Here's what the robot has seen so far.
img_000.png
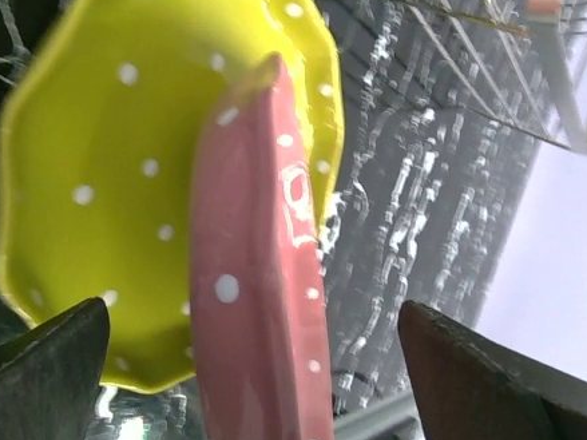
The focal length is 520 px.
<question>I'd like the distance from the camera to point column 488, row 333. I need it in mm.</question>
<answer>856 millimetres</answer>
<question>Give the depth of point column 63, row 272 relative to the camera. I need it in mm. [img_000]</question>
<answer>190 millimetres</answer>
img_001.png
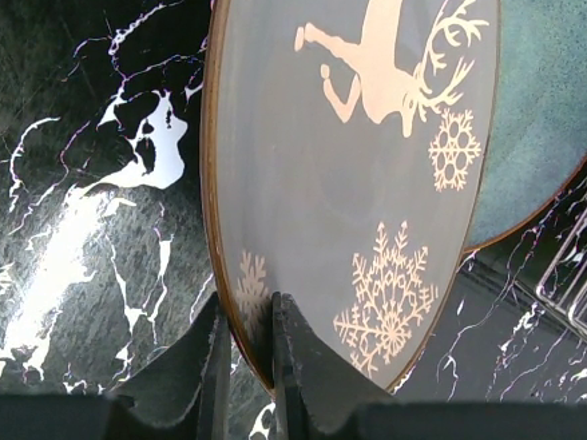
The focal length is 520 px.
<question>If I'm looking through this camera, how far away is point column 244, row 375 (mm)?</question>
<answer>273 millimetres</answer>
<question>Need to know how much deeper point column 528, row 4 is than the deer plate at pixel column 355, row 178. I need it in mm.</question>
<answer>62 millimetres</answer>
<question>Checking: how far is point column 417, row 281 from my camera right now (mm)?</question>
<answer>203 millimetres</answer>
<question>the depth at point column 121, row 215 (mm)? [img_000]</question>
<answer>207 millimetres</answer>
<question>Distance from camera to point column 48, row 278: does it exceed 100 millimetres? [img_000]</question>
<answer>Yep</answer>
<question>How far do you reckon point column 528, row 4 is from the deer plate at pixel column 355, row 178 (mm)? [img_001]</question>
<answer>129 millimetres</answer>
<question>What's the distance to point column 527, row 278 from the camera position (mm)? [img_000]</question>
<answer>835 millimetres</answer>
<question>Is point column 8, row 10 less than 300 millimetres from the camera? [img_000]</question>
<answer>Yep</answer>
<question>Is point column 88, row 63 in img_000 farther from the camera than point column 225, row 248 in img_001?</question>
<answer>Yep</answer>
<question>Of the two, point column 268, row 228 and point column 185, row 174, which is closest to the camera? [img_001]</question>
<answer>Point column 268, row 228</answer>
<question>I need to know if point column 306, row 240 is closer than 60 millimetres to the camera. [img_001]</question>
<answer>Nope</answer>
